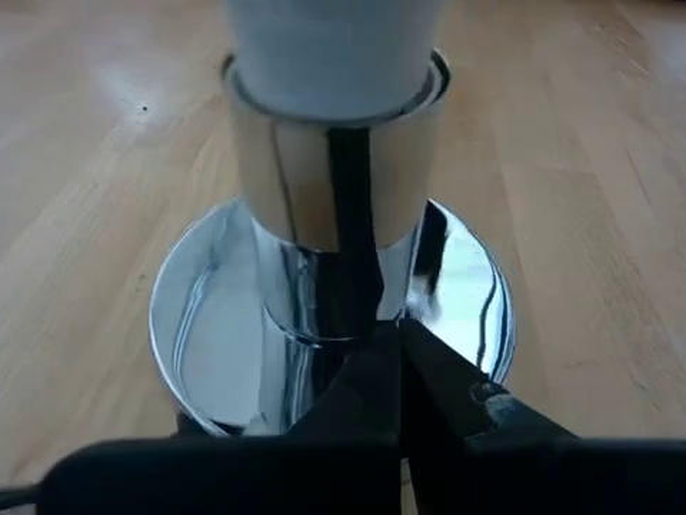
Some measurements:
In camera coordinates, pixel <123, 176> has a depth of 18 centimetres.
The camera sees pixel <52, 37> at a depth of 27 centimetres.
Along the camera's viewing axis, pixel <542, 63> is 28 centimetres out.
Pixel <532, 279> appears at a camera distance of 15 centimetres.
